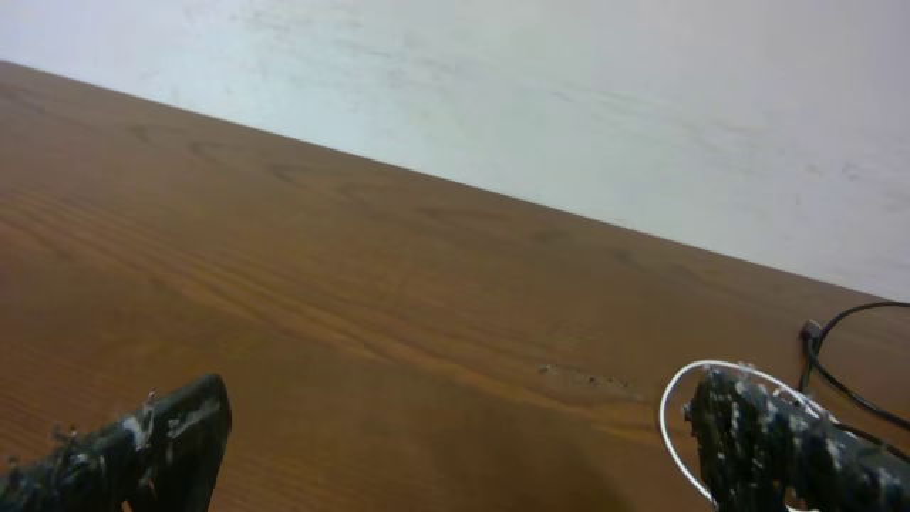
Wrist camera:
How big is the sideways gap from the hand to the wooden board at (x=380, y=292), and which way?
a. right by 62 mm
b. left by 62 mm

b. left by 62 mm

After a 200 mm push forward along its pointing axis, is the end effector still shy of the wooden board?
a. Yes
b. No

a. Yes

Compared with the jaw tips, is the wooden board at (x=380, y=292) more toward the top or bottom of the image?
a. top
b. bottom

a. top

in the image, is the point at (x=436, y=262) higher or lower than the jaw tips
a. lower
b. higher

b. higher

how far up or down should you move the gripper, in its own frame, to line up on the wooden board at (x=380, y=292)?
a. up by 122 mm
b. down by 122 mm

b. down by 122 mm

